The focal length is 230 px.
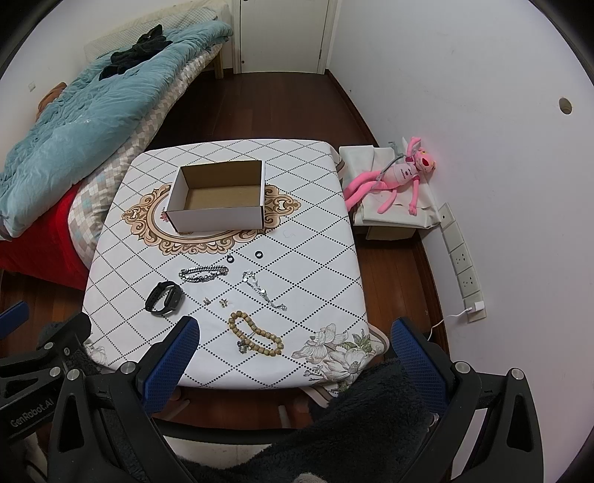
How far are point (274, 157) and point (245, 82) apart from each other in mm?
1774

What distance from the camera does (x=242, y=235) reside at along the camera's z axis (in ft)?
1.39

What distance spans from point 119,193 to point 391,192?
0.97 m

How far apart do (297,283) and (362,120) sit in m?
1.41

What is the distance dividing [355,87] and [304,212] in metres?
1.47

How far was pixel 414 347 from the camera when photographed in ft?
0.28

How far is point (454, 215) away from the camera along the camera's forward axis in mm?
674

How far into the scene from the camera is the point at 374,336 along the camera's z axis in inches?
15.38

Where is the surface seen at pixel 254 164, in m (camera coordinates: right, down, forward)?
(-0.081, -0.177, 0.430)

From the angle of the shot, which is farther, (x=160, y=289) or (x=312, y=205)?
(x=312, y=205)

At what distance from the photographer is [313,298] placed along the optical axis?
38.2 centimetres

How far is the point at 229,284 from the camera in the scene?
381mm

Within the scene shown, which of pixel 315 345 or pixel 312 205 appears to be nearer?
pixel 315 345

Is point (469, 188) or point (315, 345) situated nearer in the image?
point (315, 345)

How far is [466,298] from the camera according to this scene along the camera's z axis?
2.048 feet

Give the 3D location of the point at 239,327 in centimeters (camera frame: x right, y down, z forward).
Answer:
(-9.0, 12.1, 34.9)

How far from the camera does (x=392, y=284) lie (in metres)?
0.89

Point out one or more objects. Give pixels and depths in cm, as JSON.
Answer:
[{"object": "checked tablecloth", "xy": [316, 268], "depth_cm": 40.8}]
